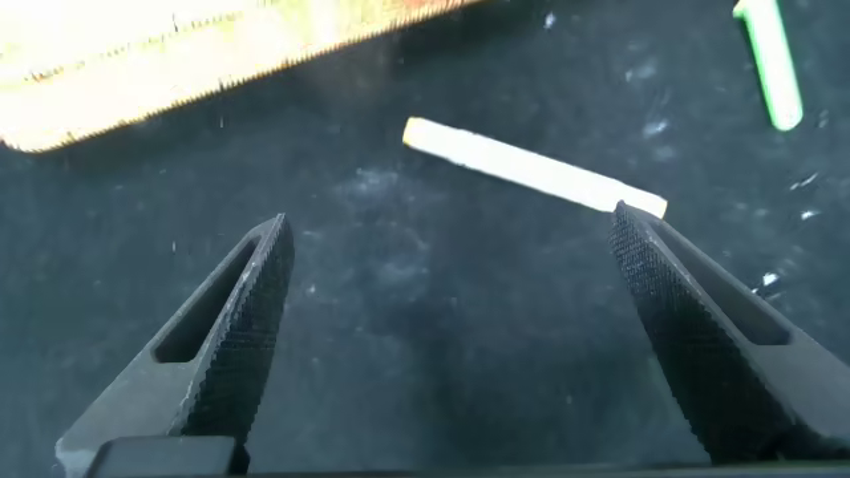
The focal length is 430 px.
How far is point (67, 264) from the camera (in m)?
0.233
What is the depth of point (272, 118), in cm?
24.3
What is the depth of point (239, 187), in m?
0.241
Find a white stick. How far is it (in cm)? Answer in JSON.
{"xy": [461, 146], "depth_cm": 23.6}
